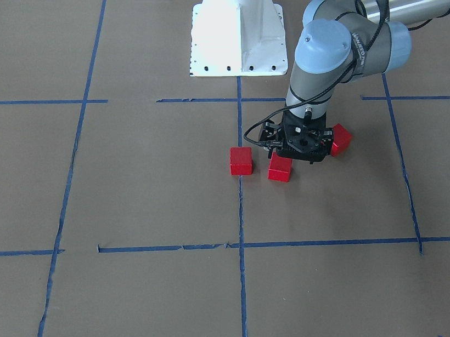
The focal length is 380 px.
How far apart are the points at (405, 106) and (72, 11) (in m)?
0.979
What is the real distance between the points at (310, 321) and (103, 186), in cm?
55.5
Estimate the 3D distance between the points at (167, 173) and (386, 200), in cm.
52.0
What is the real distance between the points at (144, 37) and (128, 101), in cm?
22.4
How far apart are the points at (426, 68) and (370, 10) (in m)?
0.465
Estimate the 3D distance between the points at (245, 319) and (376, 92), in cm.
68.1
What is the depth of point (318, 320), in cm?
77.7
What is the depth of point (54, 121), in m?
0.943
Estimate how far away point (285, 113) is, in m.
0.668
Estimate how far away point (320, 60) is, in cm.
54.8
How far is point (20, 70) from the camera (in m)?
1.003
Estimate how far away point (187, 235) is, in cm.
83.8
